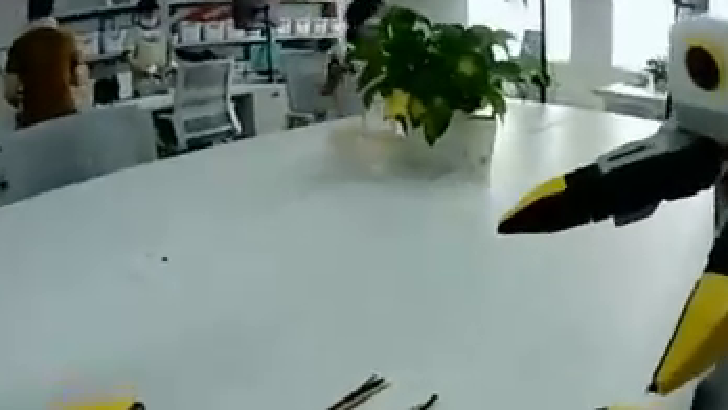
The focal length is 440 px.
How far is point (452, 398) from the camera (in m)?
0.314
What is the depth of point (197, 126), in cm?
312.7
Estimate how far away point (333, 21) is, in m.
5.836
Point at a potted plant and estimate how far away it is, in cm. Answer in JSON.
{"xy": [438, 78], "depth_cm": 78.0}
